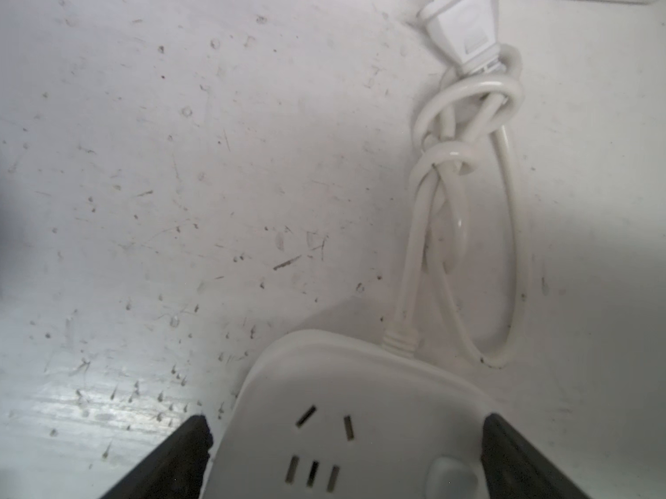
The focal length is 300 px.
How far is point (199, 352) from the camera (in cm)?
11.1
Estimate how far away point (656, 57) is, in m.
0.17
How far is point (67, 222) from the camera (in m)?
0.10
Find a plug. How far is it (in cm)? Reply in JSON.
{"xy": [460, 23], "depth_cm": 11.7}
